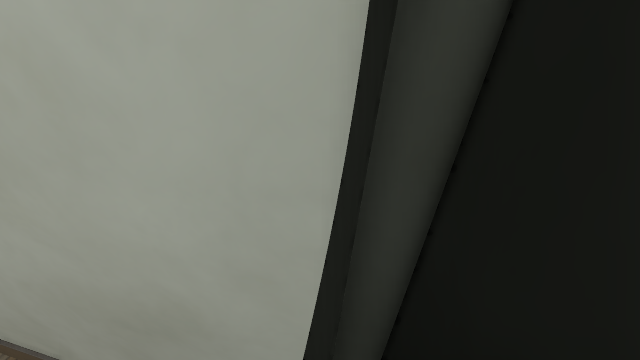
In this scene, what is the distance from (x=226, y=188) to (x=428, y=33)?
0.868 feet

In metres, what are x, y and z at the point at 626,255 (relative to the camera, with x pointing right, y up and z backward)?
(0.113, -0.028, -0.104)

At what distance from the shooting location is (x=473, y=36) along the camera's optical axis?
0.891 ft

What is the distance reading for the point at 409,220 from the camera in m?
0.40

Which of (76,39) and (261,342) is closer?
(76,39)

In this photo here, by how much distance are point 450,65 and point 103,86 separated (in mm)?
352

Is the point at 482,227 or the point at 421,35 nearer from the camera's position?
the point at 482,227

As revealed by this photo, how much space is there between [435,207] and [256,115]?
10.37 inches

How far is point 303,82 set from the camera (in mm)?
232

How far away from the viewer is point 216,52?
9.31 inches

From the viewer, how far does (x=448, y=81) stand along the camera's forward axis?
29.7 cm

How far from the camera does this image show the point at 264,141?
0.887 ft

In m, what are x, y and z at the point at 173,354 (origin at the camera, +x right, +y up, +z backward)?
(-0.308, -0.367, -0.591)

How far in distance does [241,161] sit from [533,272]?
0.819ft

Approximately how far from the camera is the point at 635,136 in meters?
0.11

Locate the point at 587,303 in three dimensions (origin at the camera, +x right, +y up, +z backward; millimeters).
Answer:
(111, -51, -117)

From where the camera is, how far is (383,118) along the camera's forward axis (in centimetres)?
33.3

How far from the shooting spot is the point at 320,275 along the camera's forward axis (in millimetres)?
352

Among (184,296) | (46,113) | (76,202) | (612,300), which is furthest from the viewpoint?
(184,296)

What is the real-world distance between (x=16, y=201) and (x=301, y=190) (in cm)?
46.5

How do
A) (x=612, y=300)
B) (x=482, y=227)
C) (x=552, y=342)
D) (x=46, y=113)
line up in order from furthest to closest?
(x=46, y=113) > (x=482, y=227) > (x=552, y=342) > (x=612, y=300)

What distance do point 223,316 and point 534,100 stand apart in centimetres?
49.2

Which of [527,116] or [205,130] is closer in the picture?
[527,116]
